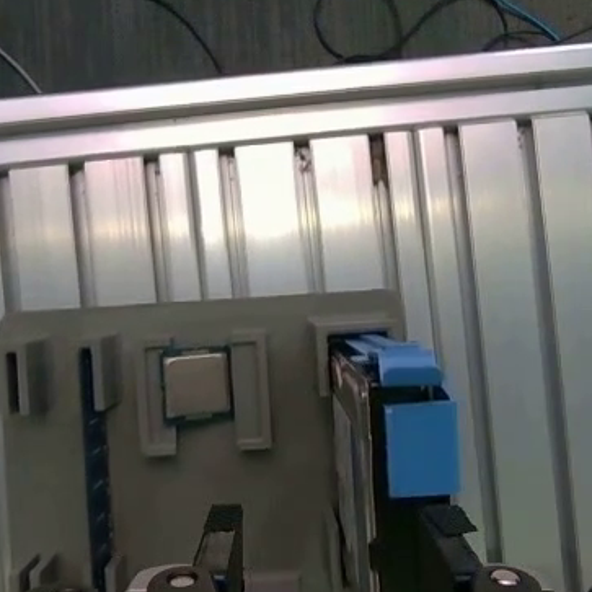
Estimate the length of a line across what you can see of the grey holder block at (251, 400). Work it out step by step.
True size ~ 6.0 cm
Edges: (247, 329), (254, 450)
Size in the image = sqrt((254 - 247)**2 + (450 - 329)**2) = 121 px
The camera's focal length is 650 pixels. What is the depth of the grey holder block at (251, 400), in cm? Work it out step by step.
Depth = focal length * true size / size in the image = 650 * 6.0 / 121 = 32.2 cm
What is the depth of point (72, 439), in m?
0.328
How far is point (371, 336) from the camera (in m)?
0.287
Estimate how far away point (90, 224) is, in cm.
34.2
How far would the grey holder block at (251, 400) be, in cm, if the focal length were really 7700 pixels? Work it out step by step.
Depth = focal length * true size / size in the image = 7700 * 6.0 / 121 = 381.8 cm
